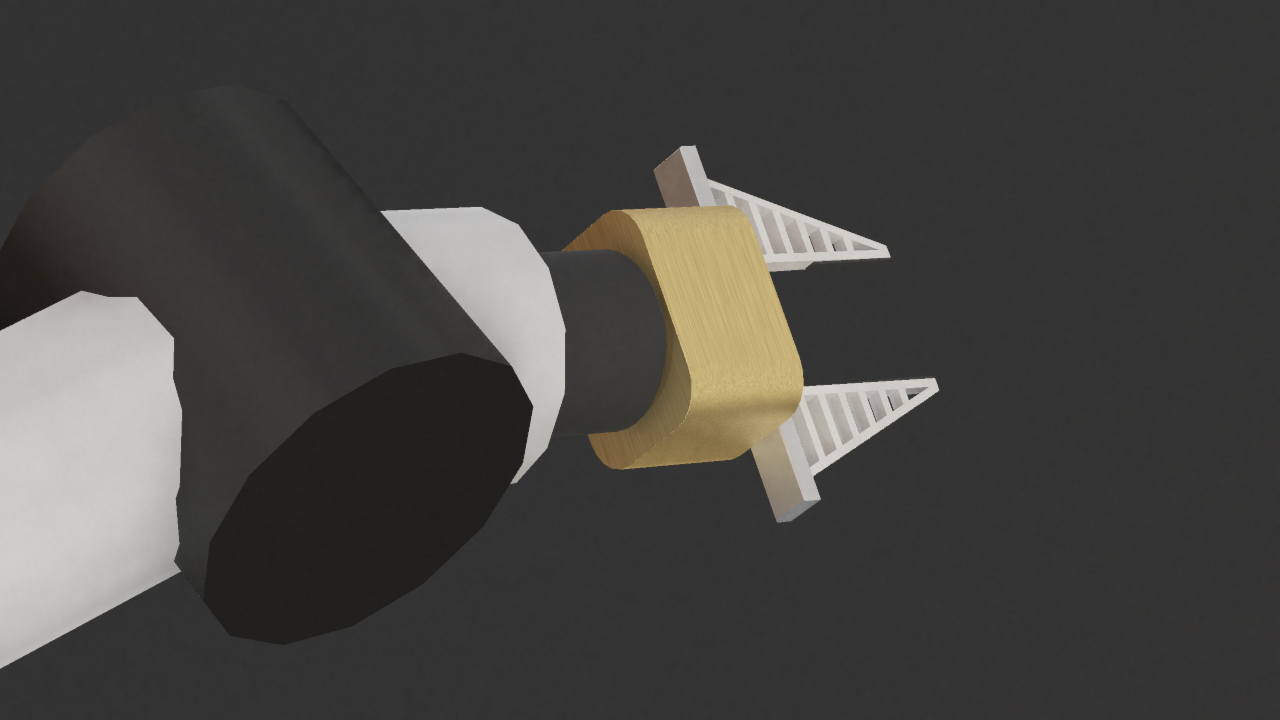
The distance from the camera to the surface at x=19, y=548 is 106.9 cm.
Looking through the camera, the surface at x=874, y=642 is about 222.1 cm away.
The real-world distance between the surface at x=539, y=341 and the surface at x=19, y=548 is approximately 15.4 cm.
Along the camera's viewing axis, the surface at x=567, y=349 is 117.0 cm out.
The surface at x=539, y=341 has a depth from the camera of 114.9 cm.
